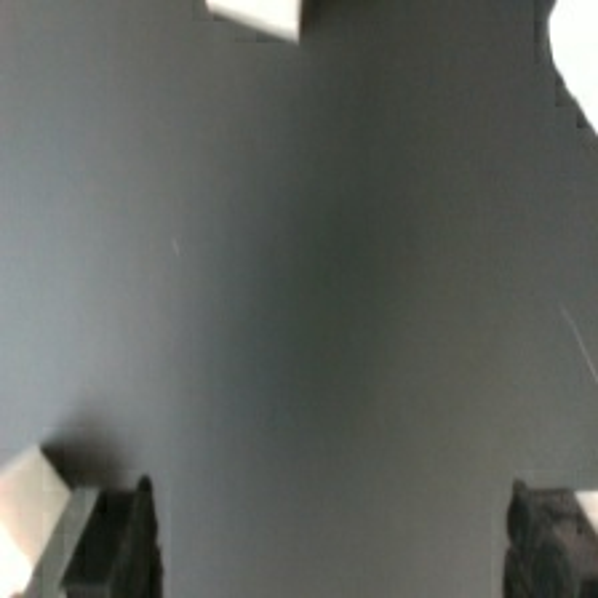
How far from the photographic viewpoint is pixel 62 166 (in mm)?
140

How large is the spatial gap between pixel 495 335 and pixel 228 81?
0.103 meters

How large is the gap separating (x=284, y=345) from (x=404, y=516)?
53 mm

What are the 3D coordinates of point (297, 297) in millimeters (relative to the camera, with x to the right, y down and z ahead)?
(-2, 1, 144)

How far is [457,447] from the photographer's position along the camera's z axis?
0.147 meters

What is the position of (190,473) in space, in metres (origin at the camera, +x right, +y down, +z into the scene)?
(-0.038, 0.034, 0.143)

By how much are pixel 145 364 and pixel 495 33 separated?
134mm

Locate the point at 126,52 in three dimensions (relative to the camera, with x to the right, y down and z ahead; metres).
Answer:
(-0.058, -0.045, 0.140)

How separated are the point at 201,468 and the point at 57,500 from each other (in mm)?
44

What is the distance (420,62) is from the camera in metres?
0.143

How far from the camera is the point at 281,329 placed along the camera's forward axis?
144 mm

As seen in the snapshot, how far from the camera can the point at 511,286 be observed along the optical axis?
0.480 feet

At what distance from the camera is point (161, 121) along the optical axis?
0.141 meters

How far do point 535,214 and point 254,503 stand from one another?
11.1 cm

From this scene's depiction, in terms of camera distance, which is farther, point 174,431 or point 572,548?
point 174,431

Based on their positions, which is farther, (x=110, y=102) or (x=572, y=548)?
(x=110, y=102)

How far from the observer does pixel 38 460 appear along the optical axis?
0.449 ft

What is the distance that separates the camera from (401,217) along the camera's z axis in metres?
0.145

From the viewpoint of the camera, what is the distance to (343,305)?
0.145m

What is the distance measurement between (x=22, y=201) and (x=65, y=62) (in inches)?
1.16
